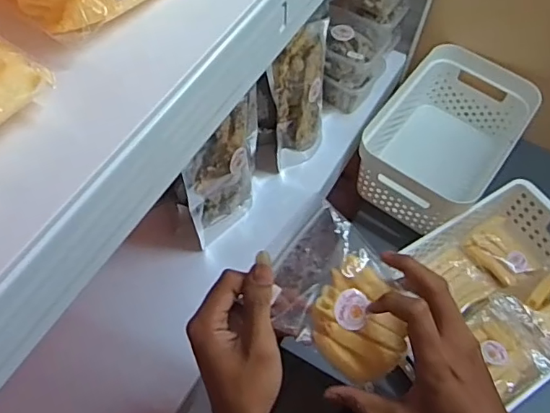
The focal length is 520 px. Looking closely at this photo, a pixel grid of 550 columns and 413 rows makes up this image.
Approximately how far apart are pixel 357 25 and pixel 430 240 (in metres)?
0.31

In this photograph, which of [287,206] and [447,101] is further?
[447,101]

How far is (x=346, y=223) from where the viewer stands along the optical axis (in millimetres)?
402

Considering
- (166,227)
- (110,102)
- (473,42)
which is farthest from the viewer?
(473,42)

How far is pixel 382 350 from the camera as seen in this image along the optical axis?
1.304ft

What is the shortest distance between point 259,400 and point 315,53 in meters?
0.39

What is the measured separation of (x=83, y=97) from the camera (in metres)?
0.23

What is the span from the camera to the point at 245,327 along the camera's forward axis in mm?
378

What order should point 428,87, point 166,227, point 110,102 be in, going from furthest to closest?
point 428,87 > point 166,227 > point 110,102

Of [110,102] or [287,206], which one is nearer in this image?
[110,102]

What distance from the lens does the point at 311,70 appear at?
1.968ft

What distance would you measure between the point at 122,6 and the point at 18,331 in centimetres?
14.9

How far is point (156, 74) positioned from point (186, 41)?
2.4 centimetres

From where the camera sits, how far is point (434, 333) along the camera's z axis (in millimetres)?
360

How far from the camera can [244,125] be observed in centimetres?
55.0

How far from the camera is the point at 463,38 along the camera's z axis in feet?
3.52

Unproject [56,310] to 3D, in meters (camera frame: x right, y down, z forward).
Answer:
(-0.094, 0.045, 0.226)

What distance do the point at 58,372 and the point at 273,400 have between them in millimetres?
279

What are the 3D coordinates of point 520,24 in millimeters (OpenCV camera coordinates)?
(460, -341, 978)

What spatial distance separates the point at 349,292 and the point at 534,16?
815 mm

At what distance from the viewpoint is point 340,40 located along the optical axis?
68.9cm

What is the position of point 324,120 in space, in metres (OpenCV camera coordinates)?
(0.070, -0.123, 0.744)
